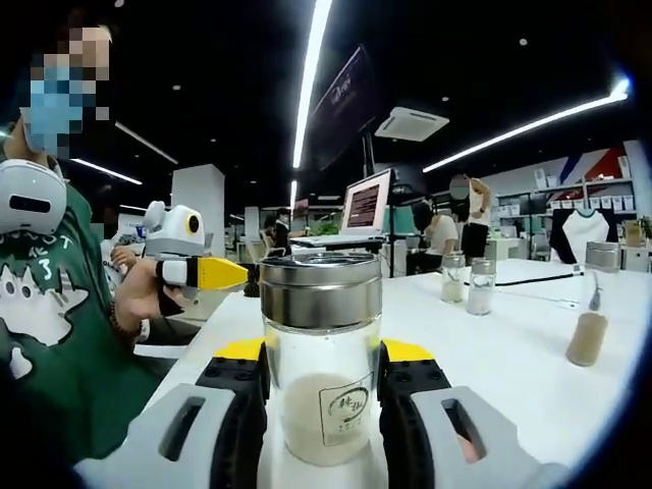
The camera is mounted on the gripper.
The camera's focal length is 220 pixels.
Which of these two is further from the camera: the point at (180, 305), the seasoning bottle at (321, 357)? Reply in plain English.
Of the pair the point at (180, 305) and the seasoning bottle at (321, 357), the one farther out is the point at (180, 305).
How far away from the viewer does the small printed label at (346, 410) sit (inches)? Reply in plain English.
Measured from the camera, the small printed label at (346, 410) is 2.9 inches away.
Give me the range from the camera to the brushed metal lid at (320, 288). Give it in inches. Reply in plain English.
The depth of the brushed metal lid at (320, 288) is 2.8 inches.
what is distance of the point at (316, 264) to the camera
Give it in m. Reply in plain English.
The point at (316, 264) has a depth from the camera of 0.076 metres.
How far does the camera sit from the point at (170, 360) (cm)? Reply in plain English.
From where the picture was taken, the point at (170, 360) is about 26.5 centimetres away.
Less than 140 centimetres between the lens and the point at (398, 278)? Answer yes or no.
Yes.
